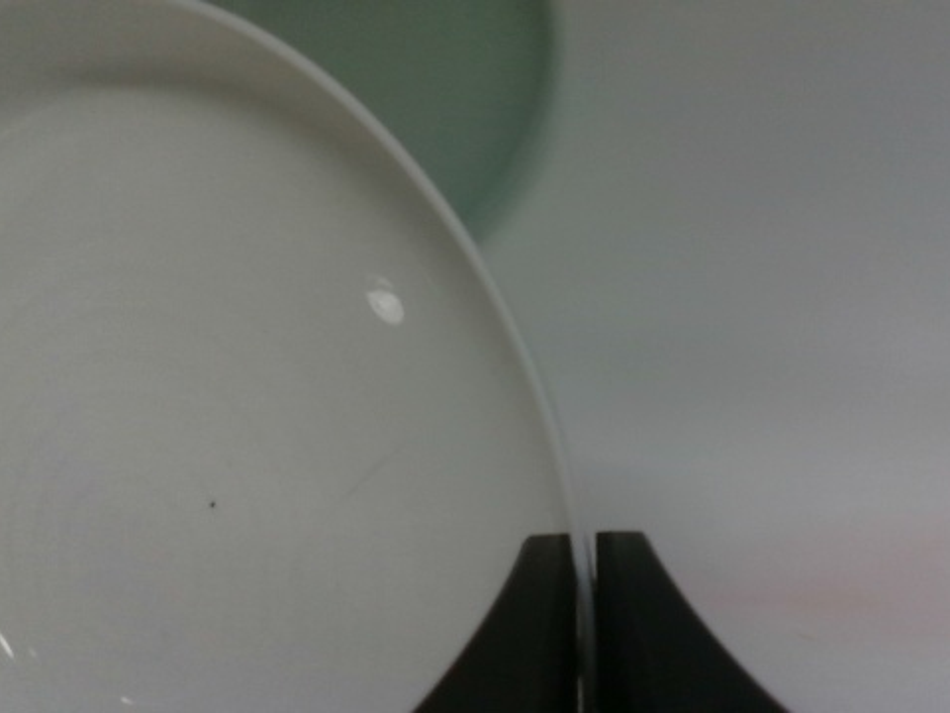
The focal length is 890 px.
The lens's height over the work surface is 12 inches.
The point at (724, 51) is 0 inches above the work surface.
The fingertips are 7 inches off the work surface.
